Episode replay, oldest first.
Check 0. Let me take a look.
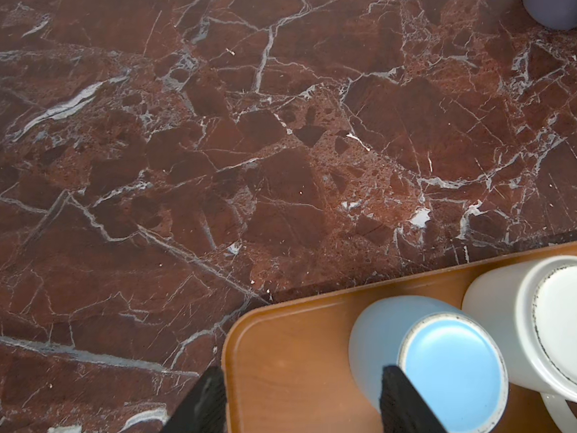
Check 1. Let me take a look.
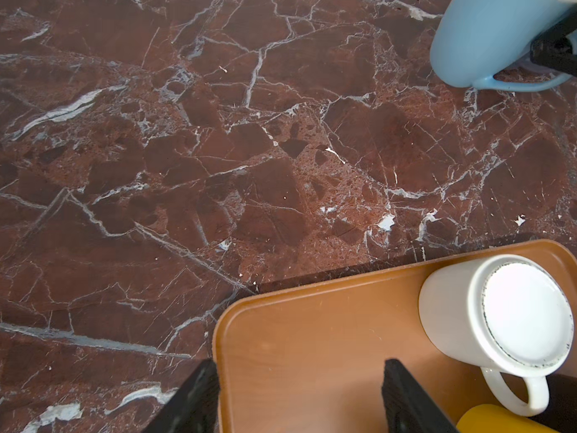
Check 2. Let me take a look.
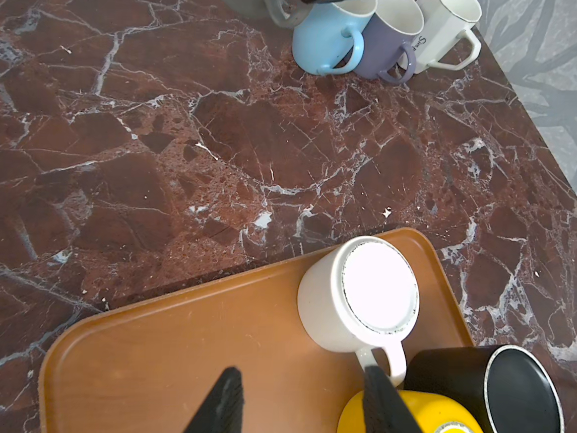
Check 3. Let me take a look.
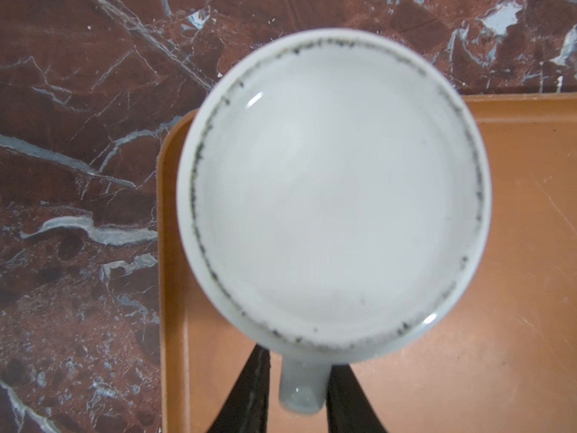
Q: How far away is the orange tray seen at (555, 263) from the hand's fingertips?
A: About 15.3 centimeters
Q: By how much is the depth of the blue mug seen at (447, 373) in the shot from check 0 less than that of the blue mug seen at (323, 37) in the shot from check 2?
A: 21.5 centimeters
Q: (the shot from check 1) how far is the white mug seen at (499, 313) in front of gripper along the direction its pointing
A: About 9.0 centimeters
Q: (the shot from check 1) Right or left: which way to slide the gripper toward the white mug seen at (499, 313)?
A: Right
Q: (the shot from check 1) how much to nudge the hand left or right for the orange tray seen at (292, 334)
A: 0.5 centimeters left
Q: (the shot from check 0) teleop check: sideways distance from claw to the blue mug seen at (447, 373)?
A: 7.7 centimeters right
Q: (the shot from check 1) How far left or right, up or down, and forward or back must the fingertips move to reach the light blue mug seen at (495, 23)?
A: 15.2 centimeters right, 11.4 centimeters up, 19.1 centimeters forward
